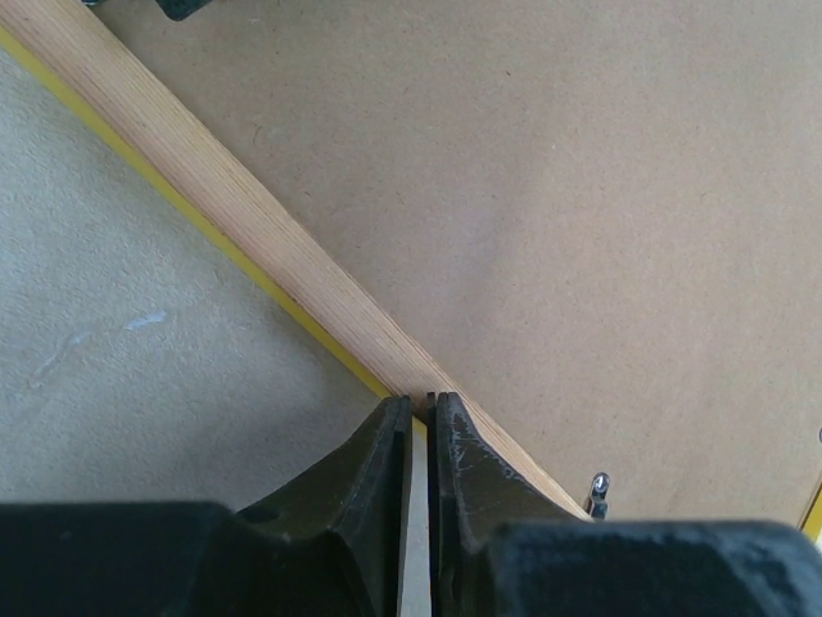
Depth-wise, along the approach, the hardboard backing at x=626, y=189 lies in front of the fingers by 0.084 metres.
I need to move sideways to line up with the hardboard backing at x=626, y=189, and the move is 0.070 metres right.
